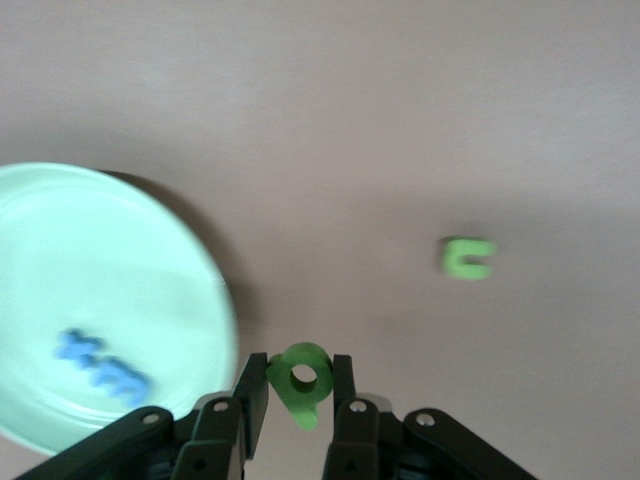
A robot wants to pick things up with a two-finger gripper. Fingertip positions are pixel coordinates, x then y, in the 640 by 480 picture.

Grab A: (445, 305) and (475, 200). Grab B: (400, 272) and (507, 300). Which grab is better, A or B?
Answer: A

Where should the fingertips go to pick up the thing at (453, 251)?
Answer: [[426, 246], [503, 264]]

